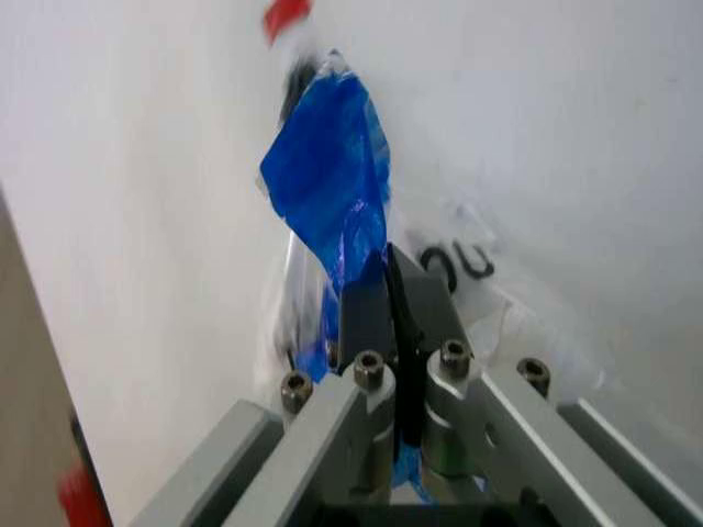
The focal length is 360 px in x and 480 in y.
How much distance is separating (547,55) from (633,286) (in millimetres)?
137

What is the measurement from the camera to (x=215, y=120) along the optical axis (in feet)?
1.382

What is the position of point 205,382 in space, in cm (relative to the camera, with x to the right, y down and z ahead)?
(-20.7, 12.6, 51.5)

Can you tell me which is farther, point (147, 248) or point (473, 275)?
point (147, 248)

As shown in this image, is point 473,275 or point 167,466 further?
point 167,466

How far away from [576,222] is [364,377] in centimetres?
24.1

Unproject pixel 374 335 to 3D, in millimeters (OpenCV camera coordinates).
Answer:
(8, 15, 104)

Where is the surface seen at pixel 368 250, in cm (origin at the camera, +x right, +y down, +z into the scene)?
(0.8, -0.5, 13.1)

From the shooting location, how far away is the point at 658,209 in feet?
0.768

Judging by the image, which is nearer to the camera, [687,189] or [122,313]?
[687,189]

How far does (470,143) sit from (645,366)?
0.175 meters

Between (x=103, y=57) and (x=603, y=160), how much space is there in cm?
62.1

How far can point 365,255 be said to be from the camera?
131mm

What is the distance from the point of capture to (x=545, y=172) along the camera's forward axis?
263 millimetres

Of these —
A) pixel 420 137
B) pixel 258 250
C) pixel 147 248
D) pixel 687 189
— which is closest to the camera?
pixel 687 189

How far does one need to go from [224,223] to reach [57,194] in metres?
0.444

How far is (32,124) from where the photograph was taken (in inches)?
25.70

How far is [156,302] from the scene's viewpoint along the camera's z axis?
1.794 ft

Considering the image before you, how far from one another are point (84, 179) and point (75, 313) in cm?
22.9

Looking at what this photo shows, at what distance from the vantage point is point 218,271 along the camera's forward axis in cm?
46.3

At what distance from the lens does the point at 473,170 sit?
0.288 m

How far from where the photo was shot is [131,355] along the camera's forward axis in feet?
2.007

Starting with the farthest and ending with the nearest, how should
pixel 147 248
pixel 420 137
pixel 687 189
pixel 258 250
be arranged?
pixel 147 248, pixel 258 250, pixel 420 137, pixel 687 189
